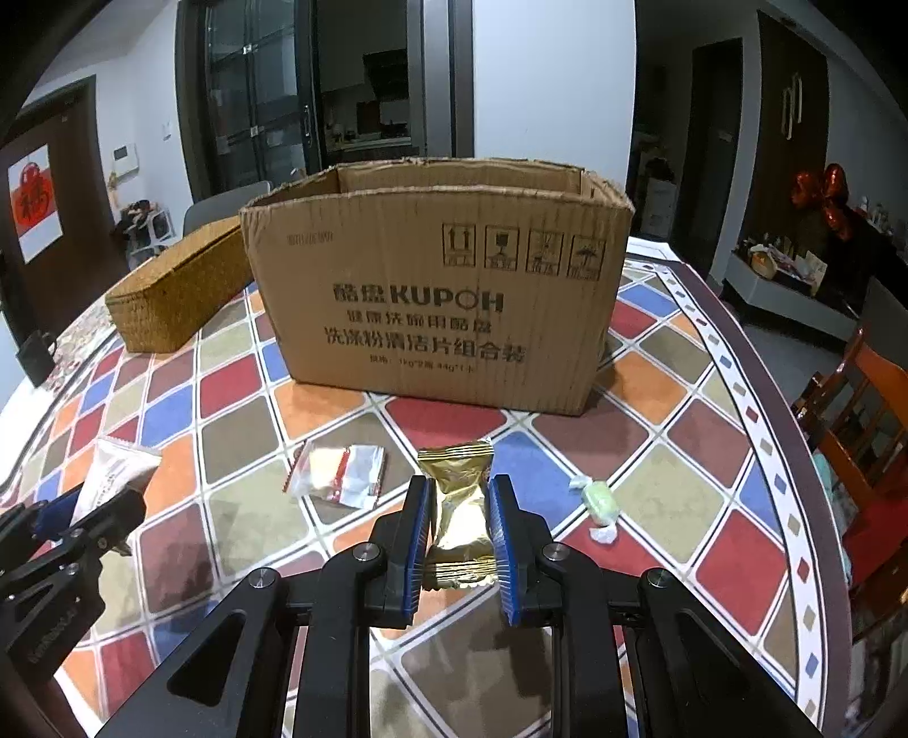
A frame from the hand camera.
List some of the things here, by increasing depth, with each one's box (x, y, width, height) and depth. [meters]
1. cardboard box: [241, 160, 392, 254], 0.177 m
2. green wrapped candy: [582, 481, 38, 46], 0.182 m
3. clear plastic snack packet: [284, 441, 102, 69], 0.198 m
4. gray chair: [183, 181, 89, 56], 0.722 m
5. cardboard box: [641, 179, 36, 61], 2.591 m

